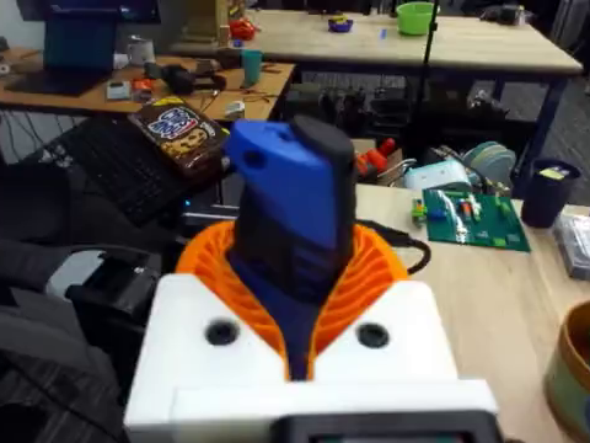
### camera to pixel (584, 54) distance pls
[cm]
433.9 centimetres

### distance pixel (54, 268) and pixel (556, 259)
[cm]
71.1 centimetres

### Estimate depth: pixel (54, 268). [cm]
36.9 centimetres

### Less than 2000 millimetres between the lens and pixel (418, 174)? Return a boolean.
true

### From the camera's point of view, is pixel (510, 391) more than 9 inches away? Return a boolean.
true

